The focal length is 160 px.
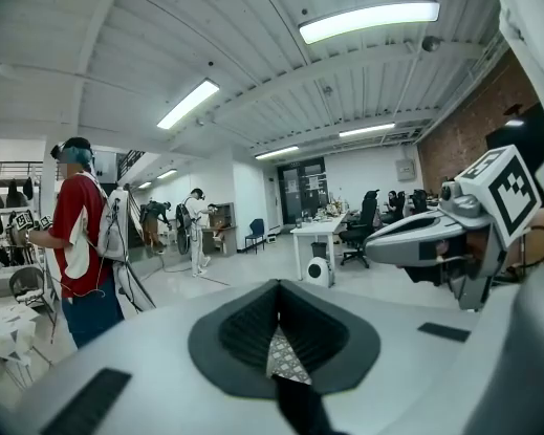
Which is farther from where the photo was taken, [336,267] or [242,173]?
[242,173]

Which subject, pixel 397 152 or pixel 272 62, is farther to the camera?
pixel 397 152

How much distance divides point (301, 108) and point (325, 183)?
2.32m

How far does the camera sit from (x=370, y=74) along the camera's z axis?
149.1 cm

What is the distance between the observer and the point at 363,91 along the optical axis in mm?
1887

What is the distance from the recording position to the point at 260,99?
1.82 m

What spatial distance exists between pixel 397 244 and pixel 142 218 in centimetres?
480.4

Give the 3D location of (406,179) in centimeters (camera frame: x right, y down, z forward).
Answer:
(381.2, -99.0, 358.0)

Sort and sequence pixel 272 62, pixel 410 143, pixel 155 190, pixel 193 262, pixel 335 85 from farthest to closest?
pixel 155 190
pixel 410 143
pixel 193 262
pixel 335 85
pixel 272 62

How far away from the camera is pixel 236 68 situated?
140.4 cm

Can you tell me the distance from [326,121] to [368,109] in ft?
2.99

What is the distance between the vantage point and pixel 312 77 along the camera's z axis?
1.43 m

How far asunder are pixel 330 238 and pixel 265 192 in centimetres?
315.4

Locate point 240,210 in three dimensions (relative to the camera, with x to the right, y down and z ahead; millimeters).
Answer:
(-788, -178, 3893)

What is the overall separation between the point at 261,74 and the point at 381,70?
1.69m

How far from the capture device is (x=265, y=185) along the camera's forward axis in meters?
4.74

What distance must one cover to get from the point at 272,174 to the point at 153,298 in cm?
415.4

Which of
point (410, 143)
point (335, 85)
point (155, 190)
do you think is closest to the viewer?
point (335, 85)

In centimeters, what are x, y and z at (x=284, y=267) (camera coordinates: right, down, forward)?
(22.3, 90.4, 277.0)

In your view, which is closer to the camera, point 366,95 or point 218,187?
point 366,95

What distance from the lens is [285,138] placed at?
3682 millimetres

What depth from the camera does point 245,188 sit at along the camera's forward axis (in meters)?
4.07

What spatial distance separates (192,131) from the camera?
8.361ft
